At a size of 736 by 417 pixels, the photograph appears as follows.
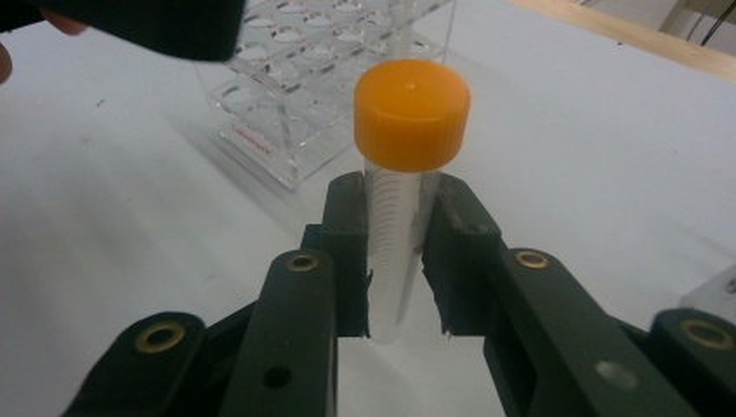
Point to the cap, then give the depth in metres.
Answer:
[412, 112], 0.059 metres

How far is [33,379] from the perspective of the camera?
0.164 meters

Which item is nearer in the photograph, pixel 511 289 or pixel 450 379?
pixel 511 289

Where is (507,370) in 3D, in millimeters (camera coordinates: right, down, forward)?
(26, 31, 71)

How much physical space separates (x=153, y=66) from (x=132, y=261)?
0.616ft

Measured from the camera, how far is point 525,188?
0.236 m

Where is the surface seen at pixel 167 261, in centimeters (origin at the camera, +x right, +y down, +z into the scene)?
(-10.7, 2.8, 20.0)

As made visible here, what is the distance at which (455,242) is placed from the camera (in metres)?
0.076

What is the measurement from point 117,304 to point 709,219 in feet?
1.093

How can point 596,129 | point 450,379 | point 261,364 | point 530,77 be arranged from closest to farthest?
point 261,364
point 450,379
point 596,129
point 530,77

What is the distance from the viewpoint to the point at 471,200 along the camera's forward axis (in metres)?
0.088

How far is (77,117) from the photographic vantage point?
0.883 feet

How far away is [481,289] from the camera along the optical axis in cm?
7.9

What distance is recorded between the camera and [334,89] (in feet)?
0.720

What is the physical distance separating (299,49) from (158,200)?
0.399ft

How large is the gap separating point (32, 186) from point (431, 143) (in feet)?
0.898

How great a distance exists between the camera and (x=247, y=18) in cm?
22.2

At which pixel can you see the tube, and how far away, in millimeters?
(400, 216), 79 millimeters

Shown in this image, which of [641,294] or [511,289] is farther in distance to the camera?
[641,294]
